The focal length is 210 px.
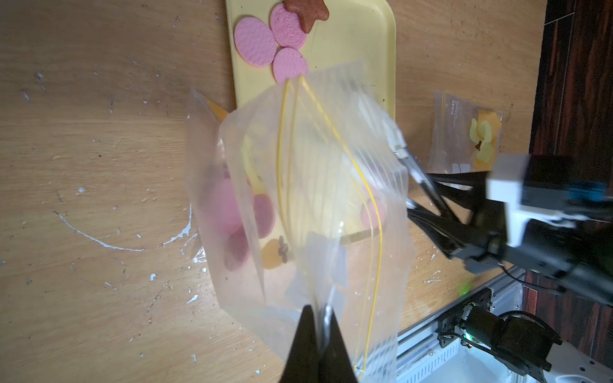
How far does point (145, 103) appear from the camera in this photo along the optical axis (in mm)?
194

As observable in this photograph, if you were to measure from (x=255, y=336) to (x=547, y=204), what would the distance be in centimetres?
32.4

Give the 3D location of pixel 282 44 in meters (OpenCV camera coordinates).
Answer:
(-0.035, -0.156, 0.240)

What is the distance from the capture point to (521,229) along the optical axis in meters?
0.21

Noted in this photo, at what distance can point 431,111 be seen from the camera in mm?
377

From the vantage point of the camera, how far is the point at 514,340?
40.4cm

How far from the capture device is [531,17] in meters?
0.50

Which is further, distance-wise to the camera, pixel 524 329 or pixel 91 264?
pixel 524 329

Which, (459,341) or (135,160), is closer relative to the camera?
(135,160)

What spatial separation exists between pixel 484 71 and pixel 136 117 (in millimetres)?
587

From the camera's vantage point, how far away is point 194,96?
21.1cm

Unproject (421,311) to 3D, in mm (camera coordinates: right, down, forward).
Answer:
(221, 224, 437)

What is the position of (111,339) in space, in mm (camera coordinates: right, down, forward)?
(-194, 131, 205)

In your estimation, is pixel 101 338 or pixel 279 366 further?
pixel 279 366

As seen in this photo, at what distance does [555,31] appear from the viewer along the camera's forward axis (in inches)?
20.39

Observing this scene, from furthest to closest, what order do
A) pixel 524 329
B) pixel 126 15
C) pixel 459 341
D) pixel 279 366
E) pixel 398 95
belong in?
pixel 459 341
pixel 524 329
pixel 398 95
pixel 279 366
pixel 126 15

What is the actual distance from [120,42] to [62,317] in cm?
22.8

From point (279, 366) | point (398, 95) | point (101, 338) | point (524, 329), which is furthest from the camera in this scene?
point (524, 329)

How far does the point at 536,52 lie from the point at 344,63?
1.904 feet

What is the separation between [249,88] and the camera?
232mm

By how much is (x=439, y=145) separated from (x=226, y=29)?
1.225 ft

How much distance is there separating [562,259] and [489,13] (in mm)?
462

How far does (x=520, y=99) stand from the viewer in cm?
51.4
